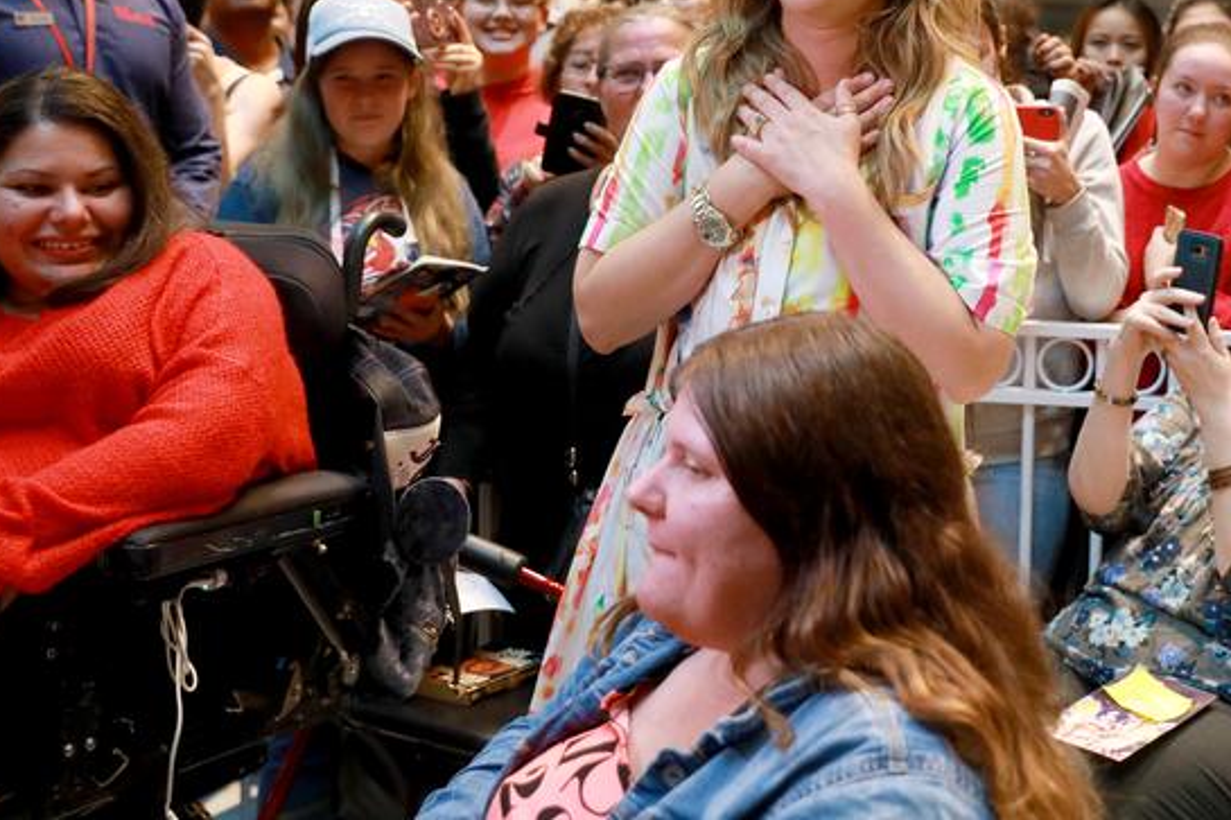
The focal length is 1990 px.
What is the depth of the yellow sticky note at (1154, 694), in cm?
302.3
